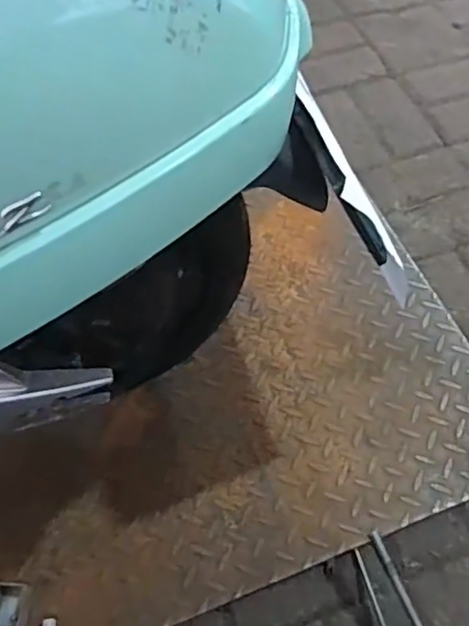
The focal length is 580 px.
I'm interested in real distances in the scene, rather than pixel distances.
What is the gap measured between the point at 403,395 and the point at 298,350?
0.163m

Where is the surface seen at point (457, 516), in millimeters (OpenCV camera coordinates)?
(282, 258, 705)

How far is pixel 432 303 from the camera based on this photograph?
889 mm

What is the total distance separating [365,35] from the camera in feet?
4.165

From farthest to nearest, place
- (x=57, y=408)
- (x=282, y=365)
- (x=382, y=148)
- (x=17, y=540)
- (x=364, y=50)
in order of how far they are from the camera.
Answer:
(x=364, y=50)
(x=382, y=148)
(x=282, y=365)
(x=17, y=540)
(x=57, y=408)

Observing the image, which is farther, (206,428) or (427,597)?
(206,428)

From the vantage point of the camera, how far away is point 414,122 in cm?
112.7

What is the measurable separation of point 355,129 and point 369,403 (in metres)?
0.567

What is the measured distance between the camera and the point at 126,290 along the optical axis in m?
0.631

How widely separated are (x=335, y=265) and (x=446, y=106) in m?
0.464

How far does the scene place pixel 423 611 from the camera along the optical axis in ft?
2.117

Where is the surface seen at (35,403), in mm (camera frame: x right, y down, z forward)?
(-183, 84, 543)

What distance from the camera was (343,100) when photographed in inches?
45.45

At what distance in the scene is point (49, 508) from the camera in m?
0.755

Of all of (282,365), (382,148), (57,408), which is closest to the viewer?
(57,408)

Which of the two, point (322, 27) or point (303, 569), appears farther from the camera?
point (322, 27)

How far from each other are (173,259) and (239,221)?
7.9 cm

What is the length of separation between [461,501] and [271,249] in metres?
0.478

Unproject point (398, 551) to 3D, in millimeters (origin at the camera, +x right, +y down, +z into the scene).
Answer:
(202, 293, 684)

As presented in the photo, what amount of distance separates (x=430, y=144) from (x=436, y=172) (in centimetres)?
7.4

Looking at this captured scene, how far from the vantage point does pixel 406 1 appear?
1381 millimetres

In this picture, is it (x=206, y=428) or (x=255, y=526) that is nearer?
(x=255, y=526)

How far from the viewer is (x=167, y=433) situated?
772 millimetres
